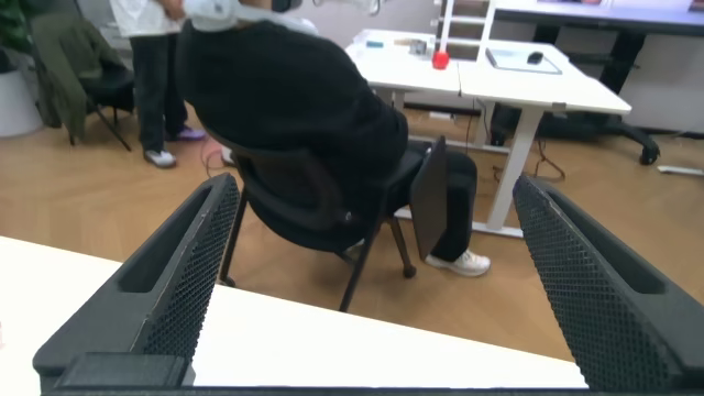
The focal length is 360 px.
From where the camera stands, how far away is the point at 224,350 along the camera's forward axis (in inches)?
17.44

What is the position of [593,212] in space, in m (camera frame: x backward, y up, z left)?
(-1.925, -0.058, -1.327)

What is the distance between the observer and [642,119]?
277.2cm

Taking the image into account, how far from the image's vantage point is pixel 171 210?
1.845m

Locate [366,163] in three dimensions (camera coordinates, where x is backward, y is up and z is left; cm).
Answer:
(-86.3, 9.4, -4.2)

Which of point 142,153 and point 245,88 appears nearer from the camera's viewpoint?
point 245,88

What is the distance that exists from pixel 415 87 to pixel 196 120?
2.114 metres

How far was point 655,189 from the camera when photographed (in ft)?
6.990

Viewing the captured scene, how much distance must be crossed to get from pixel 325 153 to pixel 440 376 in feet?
1.728

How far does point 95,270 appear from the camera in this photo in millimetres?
545

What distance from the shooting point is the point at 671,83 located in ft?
8.520

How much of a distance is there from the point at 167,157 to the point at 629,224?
2633mm

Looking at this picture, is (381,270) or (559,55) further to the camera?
(559,55)

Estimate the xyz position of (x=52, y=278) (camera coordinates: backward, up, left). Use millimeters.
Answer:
(-526, -114, 443)

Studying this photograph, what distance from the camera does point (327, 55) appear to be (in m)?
0.724

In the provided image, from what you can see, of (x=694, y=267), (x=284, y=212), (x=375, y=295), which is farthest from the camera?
(x=694, y=267)

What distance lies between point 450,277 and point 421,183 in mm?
676

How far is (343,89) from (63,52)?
2292mm

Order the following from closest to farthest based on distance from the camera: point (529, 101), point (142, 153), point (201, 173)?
1. point (529, 101)
2. point (201, 173)
3. point (142, 153)

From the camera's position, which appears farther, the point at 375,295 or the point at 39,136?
the point at 39,136

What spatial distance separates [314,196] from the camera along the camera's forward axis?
36.45 inches

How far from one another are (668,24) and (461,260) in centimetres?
192.8

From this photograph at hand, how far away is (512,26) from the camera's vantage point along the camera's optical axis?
2428mm
